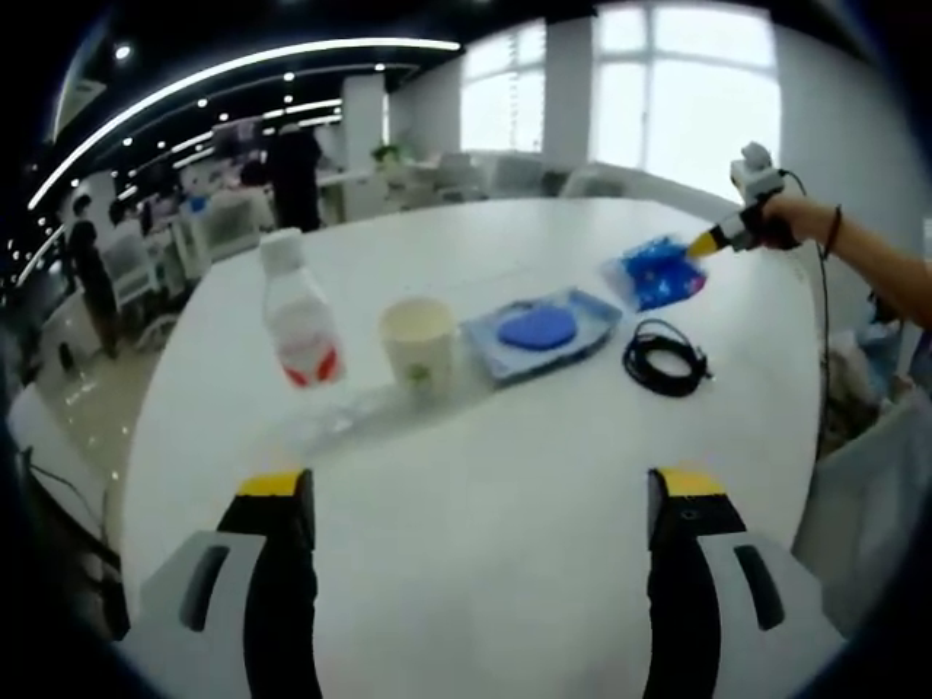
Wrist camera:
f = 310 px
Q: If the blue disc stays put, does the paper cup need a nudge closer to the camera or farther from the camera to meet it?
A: farther
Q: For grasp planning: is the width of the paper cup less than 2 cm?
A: no
